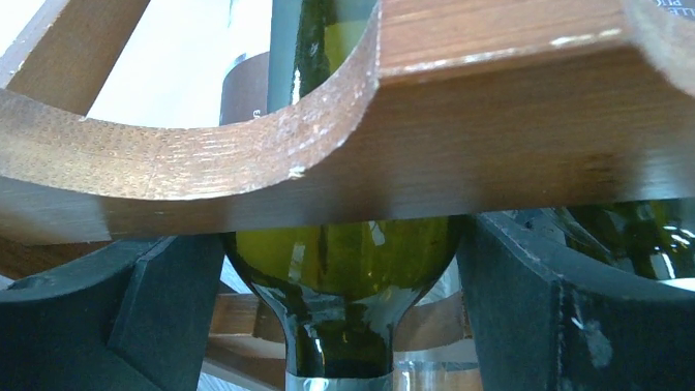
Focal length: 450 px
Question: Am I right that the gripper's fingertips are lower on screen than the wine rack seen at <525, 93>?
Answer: Yes.

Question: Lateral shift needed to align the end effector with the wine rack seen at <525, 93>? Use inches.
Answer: 0.9 inches right, roughly.

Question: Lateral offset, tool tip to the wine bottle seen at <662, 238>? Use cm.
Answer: Just about 9.0 centimetres right.

